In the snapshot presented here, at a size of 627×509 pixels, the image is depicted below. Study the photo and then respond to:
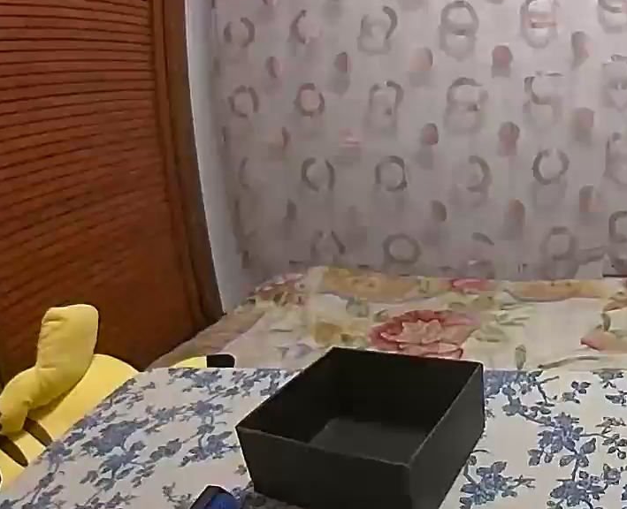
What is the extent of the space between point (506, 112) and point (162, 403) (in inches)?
74.65

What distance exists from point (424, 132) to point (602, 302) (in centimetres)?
114.7

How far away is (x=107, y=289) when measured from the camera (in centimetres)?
123.3

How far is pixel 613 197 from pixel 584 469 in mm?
1960

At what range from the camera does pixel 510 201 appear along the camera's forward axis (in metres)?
2.109

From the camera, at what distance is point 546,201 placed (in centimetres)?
205.6

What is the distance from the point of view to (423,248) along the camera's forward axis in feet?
7.507

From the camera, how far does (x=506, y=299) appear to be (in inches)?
54.57

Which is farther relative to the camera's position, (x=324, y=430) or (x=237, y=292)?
(x=237, y=292)

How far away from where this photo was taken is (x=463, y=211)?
218.8cm

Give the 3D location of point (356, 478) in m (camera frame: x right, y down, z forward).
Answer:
(0.021, 0.127, 0.293)

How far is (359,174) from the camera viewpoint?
90.82 inches

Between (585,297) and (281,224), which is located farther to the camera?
(281,224)

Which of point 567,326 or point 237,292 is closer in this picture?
point 567,326

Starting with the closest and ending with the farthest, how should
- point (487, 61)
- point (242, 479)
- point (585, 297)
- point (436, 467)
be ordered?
point (436, 467) < point (242, 479) < point (585, 297) < point (487, 61)

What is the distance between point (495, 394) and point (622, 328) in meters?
0.861

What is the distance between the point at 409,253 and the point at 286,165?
670 millimetres

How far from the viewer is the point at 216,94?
2.443 metres

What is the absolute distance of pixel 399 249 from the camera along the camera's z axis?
2.325 meters

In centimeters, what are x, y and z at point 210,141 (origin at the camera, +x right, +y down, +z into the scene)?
(-49.0, -52.2, 247.0)

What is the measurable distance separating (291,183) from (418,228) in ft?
1.973

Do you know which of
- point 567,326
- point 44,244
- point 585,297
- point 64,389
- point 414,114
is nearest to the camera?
point 64,389

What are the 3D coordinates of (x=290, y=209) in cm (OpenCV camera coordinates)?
(-10.7, -20.0, 245.5)
